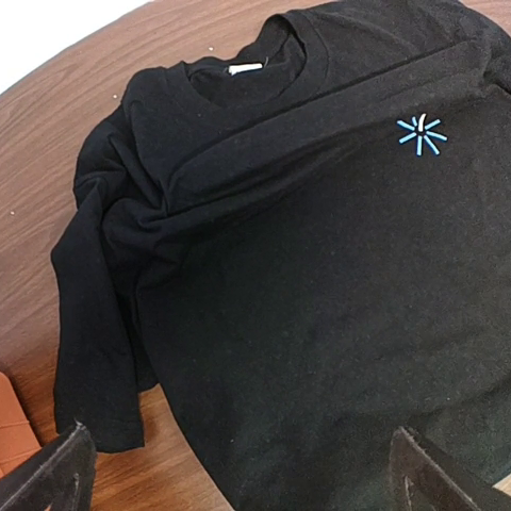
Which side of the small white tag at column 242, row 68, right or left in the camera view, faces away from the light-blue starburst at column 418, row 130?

left

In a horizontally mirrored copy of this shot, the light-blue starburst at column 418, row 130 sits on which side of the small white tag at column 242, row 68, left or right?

left

